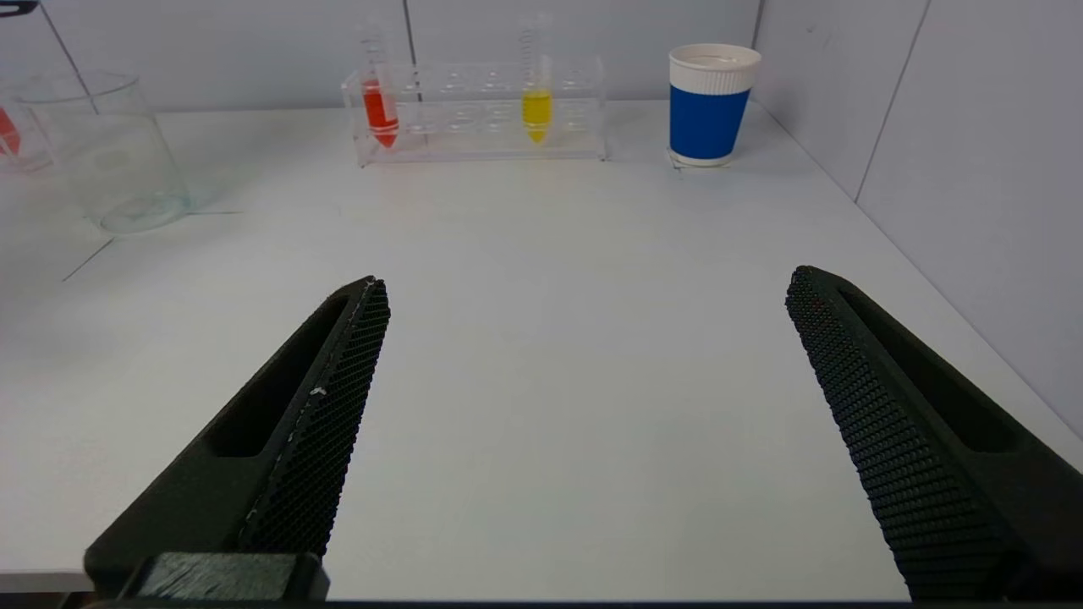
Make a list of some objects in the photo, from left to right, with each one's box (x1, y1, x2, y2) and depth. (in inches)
1. clear glass beaker: [15, 71, 190, 233]; 15.9 in
2. clear test tube rack: [342, 58, 607, 167]; 24.9 in
3. tube with red liquid: [361, 22, 399, 149]; 19.5 in
4. tube with yellow liquid: [520, 14, 552, 145]; 24.7 in
5. blue paper cup: [669, 44, 761, 167]; 17.7 in

